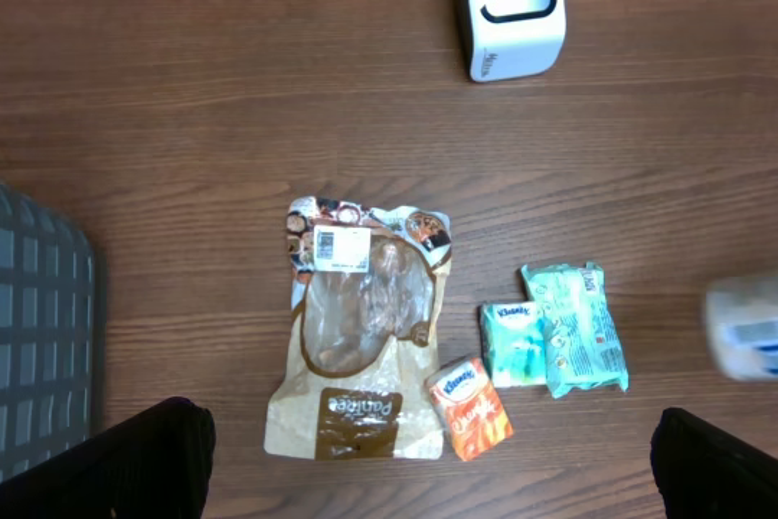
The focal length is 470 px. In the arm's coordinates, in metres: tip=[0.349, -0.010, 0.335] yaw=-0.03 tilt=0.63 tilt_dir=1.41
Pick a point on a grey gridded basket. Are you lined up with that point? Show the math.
Grey gridded basket: at (30, 251)
Where the gripper would land if lowered straight down: (396, 359)
Offset right in the image ≈ -0.247 m
Offset up in the image ≈ 0.072 m
Image right, in the arm's axes = (cos(yaw), sin(yaw)) = (cos(-0.03), sin(-0.03)) = (1.000, -0.030)
Image up, in the arm's axes = (-sin(yaw), cos(yaw)) = (0.030, 1.000)
Move = offset right × image right + offset up × image up = -0.247 × (1.000, -0.030) + 0.072 × (0.030, 1.000) = (-0.245, 0.079) m
New position = tip + move = (0.349, -0.010) + (-0.245, 0.079) = (0.104, 0.069) m
Length of the move = √((-0.245)² + 0.079²) = 0.257 m
Lined up (within 0.02 m)? 0.257 ≥ 0.02, so no
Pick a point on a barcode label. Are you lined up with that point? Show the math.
Barcode label: at (340, 242)
Where the gripper would land if lowered straight down: (396, 359)
Offset right in the image ≈ -0.051 m
Offset up in the image ≈ 0.100 m
Image right, in the arm's axes = (cos(yaw), sin(yaw)) = (cos(-0.03), sin(-0.03)) = (1.000, -0.030)
Image up, in the arm's axes = (-sin(yaw), cos(yaw)) = (0.030, 1.000)
Move = offset right × image right + offset up × image up = -0.051 × (1.000, -0.030) + 0.100 × (0.030, 1.000) = (-0.048, 0.102) m
New position = tip + move = (0.349, -0.010) + (-0.048, 0.102) = (0.301, 0.092) m
Length of the move = √((-0.048)² + 0.102²) = 0.113 m
Lined up (within 0.02 m)? 0.113 ≥ 0.02, so no
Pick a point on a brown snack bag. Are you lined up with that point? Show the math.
Brown snack bag: at (350, 405)
Where the gripper would land if lowered straight down: (396, 359)
Offset right in the image ≈ -0.038 m
Offset up in the image ≈ -0.039 m
Image right, in the arm's axes = (cos(yaw), sin(yaw)) = (cos(-0.03), sin(-0.03)) = (1.000, -0.030)
Image up, in the arm's axes = (-sin(yaw), cos(yaw)) = (0.030, 1.000)
Move = offset right × image right + offset up × image up = -0.038 × (1.000, -0.030) + (-0.039) × (0.030, 1.000) = (-0.039, -0.038) m
New position = tip + move = (0.349, -0.010) + (-0.039, -0.038) = (0.310, -0.048) m
Length of the move = √((-0.039)² + (-0.038)²) = 0.054 m
Lined up (within 0.02 m)? 0.054 ≥ 0.02, so no
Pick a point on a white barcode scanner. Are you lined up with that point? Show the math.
White barcode scanner: at (513, 29)
Where the gripper would land if lowered straight down: (396, 359)
Offset right in the image ≈ 0.098 m
Offset up in the image ≈ 0.293 m
Image right, in the arm's axes = (cos(yaw), sin(yaw)) = (cos(-0.03), sin(-0.03)) = (1.000, -0.030)
Image up, in the arm's axes = (-sin(yaw), cos(yaw)) = (0.030, 1.000)
Move = offset right × image right + offset up × image up = 0.098 × (1.000, -0.030) + 0.293 × (0.030, 1.000) = (0.107, 0.290) m
New position = tip + move = (0.349, -0.010) + (0.107, 0.290) = (0.456, 0.280) m
Length of the move = √(0.107² + 0.290²) = 0.309 m
Lined up (within 0.02 m)? 0.309 ≥ 0.02, so no
